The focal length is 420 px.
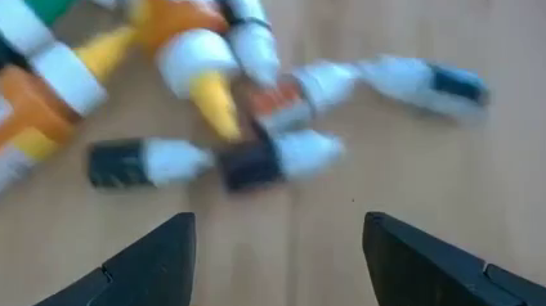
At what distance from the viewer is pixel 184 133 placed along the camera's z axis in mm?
180

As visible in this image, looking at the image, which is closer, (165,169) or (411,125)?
(165,169)

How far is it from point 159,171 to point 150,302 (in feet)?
0.321

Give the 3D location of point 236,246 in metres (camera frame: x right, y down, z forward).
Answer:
(-0.015, 0.038, 0.168)

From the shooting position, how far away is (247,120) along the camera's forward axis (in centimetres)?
17.1

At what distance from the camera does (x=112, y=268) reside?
0.072 meters

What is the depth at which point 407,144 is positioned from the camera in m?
0.180

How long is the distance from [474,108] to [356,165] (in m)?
0.050

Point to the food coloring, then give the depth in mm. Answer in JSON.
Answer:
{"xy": [264, 103], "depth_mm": 164}

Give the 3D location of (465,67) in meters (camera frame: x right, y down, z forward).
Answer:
(0.085, -0.038, 0.190)

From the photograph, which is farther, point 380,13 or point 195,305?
point 380,13

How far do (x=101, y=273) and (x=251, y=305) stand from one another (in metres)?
0.102

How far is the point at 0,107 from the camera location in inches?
5.85

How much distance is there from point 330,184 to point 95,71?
10.5 centimetres

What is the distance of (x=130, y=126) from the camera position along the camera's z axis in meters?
0.181

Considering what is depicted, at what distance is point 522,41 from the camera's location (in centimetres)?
19.3

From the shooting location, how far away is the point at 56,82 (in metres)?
0.154
